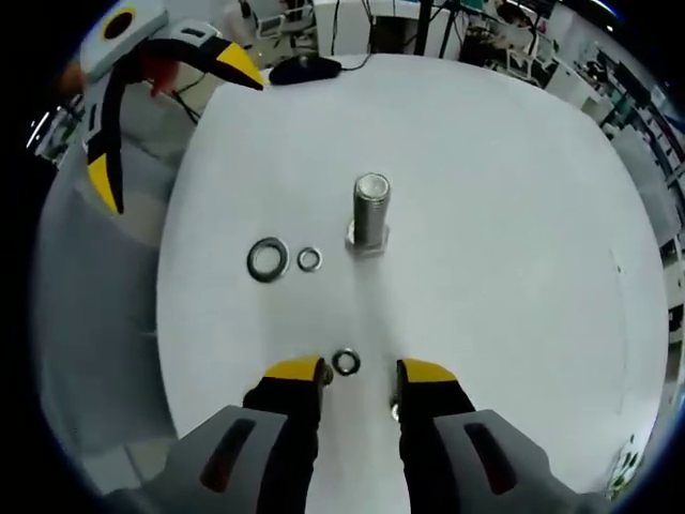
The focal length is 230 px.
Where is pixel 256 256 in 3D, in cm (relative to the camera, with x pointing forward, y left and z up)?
(16.9, 7.4, 0.5)

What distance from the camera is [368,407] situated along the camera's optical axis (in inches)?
5.22

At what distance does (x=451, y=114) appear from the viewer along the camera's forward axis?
0.226m

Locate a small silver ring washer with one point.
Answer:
(347, 362)

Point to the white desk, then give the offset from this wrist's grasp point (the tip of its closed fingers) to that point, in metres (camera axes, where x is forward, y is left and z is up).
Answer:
(503,171), offset (0.070, -0.166, 0.162)

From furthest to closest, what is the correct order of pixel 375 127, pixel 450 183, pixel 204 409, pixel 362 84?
pixel 362 84 → pixel 375 127 → pixel 450 183 → pixel 204 409

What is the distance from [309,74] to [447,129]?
0.212 metres

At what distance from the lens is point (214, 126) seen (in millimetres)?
234

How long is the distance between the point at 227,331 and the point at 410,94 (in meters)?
0.342

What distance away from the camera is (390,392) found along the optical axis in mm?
136

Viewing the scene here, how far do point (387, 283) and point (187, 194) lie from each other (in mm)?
228

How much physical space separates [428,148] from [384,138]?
0.046 m

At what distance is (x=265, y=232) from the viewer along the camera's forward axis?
176 mm

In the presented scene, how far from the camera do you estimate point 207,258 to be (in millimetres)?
171

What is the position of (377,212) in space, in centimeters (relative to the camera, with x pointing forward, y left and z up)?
(11.7, -1.4, 2.6)

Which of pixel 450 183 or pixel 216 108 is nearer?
pixel 450 183

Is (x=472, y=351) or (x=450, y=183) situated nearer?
(x=472, y=351)

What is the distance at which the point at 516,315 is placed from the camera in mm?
148

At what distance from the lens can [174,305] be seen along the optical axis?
15.8 cm
